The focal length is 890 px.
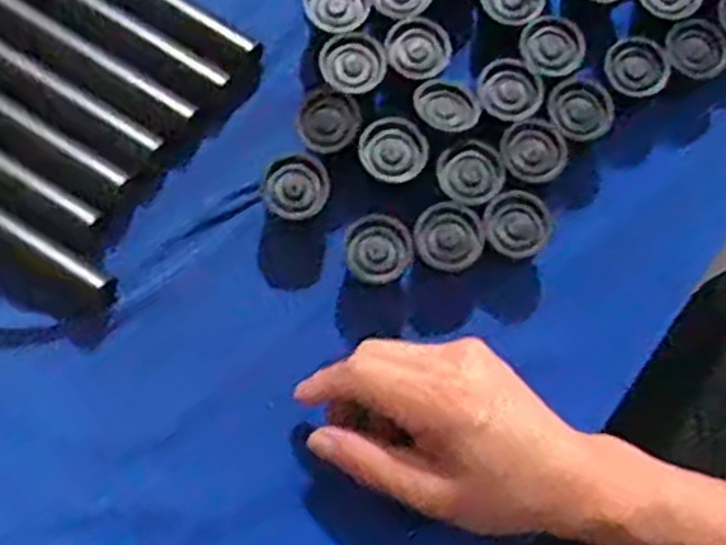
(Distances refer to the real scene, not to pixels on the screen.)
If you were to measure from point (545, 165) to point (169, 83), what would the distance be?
0.20m

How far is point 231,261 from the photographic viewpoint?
0.47m

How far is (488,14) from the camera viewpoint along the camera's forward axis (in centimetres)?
48.3

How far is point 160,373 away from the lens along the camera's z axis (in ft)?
1.53

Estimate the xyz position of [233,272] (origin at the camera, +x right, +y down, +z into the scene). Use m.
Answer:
(-0.068, 0.000, 0.465)

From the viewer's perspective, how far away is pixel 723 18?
0.48m

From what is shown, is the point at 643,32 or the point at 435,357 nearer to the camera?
the point at 435,357

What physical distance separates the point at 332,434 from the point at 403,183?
5.24 inches

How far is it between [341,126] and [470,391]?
6.12 inches

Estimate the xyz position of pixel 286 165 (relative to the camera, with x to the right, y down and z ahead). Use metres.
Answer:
(-0.039, -0.055, 0.458)

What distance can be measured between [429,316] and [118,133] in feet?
0.61

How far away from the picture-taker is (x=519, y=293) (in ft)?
1.52

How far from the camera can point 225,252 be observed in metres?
0.46

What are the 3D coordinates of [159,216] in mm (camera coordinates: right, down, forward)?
(-105, -29, 461)

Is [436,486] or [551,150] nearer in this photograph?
[436,486]

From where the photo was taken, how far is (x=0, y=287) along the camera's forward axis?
1.484 feet

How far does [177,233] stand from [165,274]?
0.86 inches

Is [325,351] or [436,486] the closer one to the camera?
[436,486]

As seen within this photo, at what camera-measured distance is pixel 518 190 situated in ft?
1.49

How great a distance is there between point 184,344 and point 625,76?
27.3 centimetres

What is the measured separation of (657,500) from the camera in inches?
15.79
